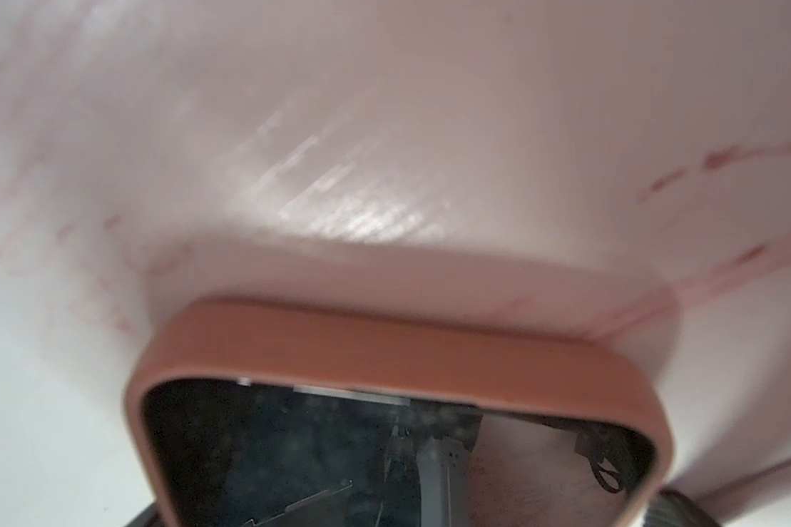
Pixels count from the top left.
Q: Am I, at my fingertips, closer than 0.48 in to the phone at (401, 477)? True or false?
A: False.
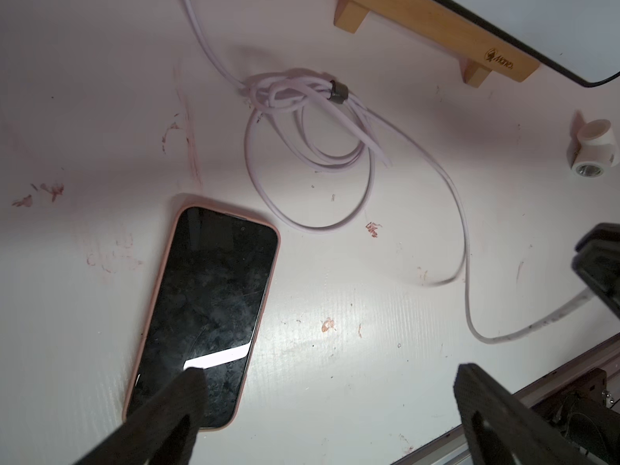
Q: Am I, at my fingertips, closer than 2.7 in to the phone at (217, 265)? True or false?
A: False.
